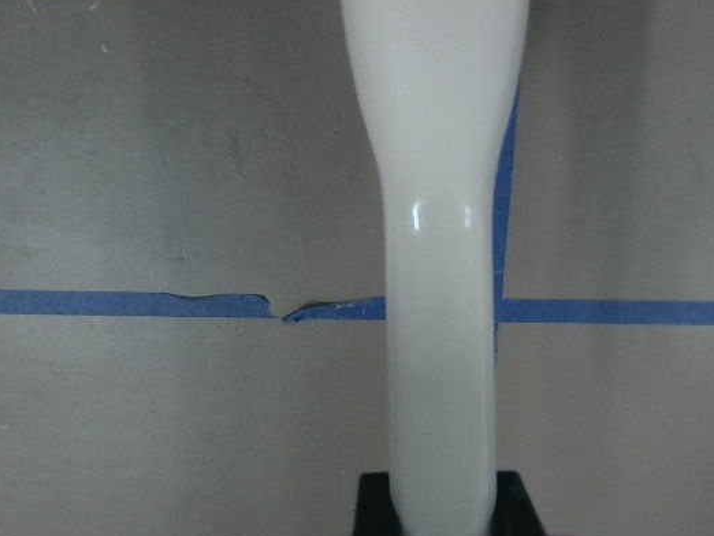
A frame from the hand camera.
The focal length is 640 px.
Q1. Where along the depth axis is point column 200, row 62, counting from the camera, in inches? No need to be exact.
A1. about 8 in

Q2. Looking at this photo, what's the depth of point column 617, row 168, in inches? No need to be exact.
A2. about 9 in

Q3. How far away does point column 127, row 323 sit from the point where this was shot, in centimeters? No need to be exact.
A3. about 25 cm

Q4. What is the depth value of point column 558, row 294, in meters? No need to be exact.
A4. about 0.24 m

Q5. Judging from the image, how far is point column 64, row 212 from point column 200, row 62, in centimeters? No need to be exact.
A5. about 8 cm

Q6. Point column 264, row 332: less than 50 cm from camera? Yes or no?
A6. yes

